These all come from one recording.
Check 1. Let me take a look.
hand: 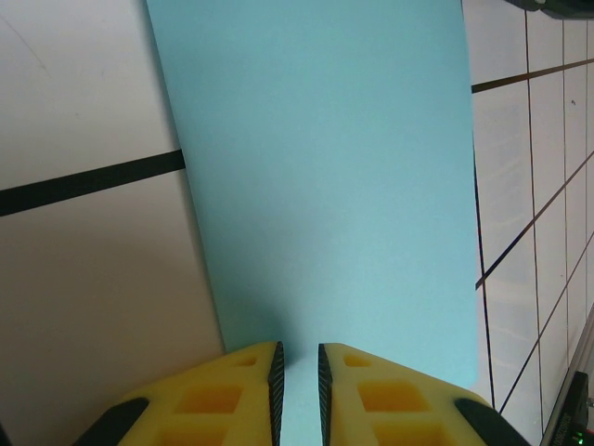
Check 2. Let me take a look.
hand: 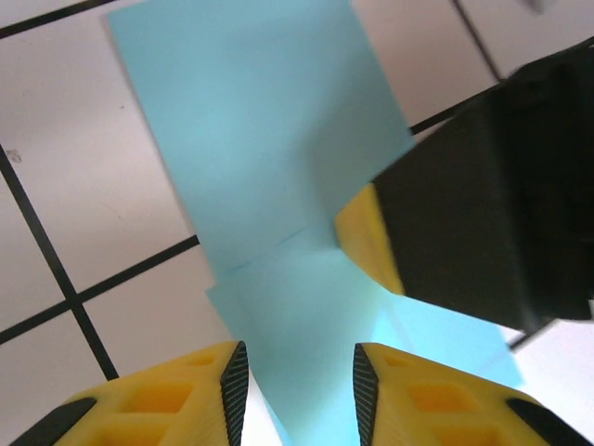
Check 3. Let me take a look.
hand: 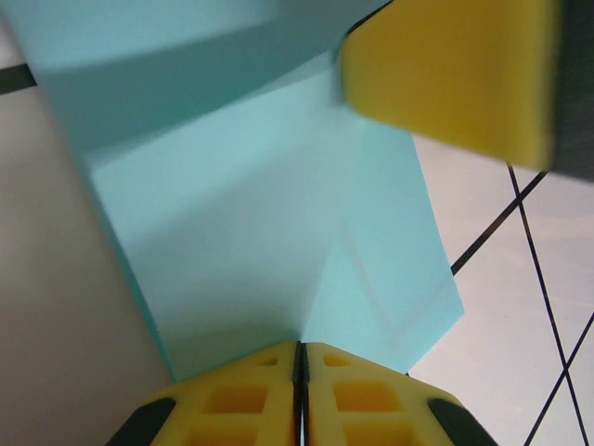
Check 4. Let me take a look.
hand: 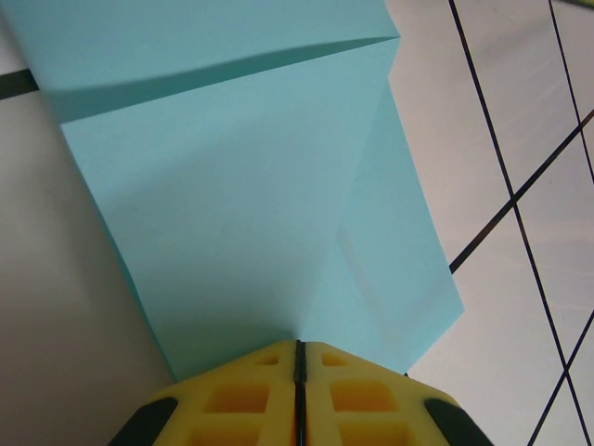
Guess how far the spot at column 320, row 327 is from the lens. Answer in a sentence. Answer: The depth of the spot at column 320, row 327 is 102 mm.
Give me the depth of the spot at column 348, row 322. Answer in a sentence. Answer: The spot at column 348, row 322 is at a depth of 108 mm.
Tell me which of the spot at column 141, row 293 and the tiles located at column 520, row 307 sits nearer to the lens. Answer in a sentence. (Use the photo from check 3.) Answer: Checking the spot at column 141, row 293 against the tiles located at column 520, row 307, the one with less depth is the spot at column 141, row 293.
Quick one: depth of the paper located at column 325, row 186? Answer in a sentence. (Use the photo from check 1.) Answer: The range from the camera to the paper located at column 325, row 186 is 110 mm.
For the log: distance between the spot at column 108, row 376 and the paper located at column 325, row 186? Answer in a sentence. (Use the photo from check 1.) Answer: Measured point to point, the spot at column 108, row 376 and the paper located at column 325, row 186 are 73 mm apart.
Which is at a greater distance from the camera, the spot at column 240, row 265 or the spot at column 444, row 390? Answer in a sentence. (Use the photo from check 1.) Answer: Comparing the spot at column 444, row 390 and the spot at column 240, row 265, the more distant object is the spot at column 240, row 265.
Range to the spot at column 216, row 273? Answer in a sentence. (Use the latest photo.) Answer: The scene depth at the spot at column 216, row 273 is 84 mm.
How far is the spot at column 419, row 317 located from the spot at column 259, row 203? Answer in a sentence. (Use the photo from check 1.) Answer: distance from the spot at column 419, row 317 to the spot at column 259, row 203 is roughly 97 mm
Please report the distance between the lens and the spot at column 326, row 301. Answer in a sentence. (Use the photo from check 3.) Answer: The spot at column 326, row 301 is at a depth of 103 mm.
